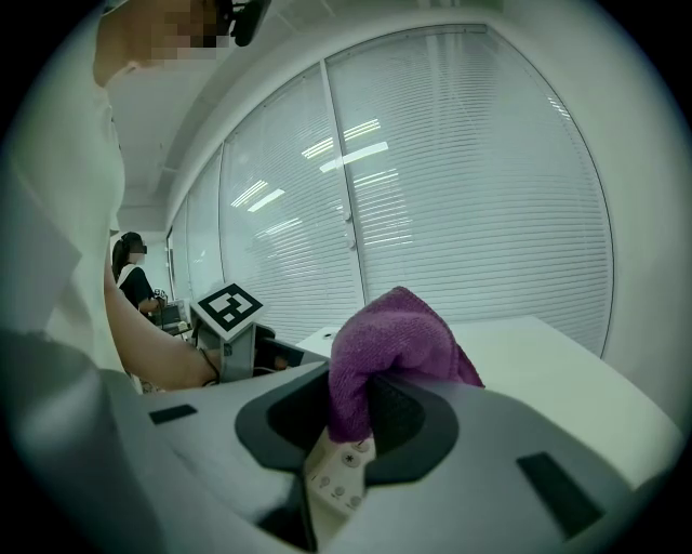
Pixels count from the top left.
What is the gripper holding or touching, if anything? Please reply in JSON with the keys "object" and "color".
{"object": "cloth", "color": "purple"}
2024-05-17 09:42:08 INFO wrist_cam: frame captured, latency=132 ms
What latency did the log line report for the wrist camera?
The log line reported a latency of 132 ms.
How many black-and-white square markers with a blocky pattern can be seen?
There is one black-and-white square marker.
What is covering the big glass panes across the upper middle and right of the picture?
Those are white horizontal blinds.
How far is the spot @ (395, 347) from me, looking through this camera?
0.084 m
